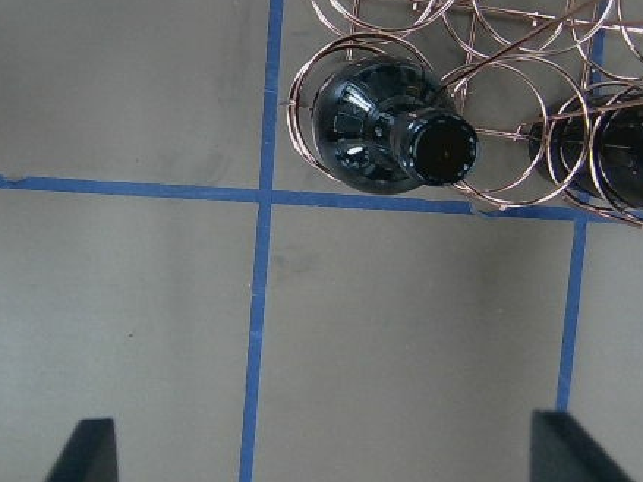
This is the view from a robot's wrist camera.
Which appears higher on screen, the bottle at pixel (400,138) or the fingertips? the bottle at pixel (400,138)
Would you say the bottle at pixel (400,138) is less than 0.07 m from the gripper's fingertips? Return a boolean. false
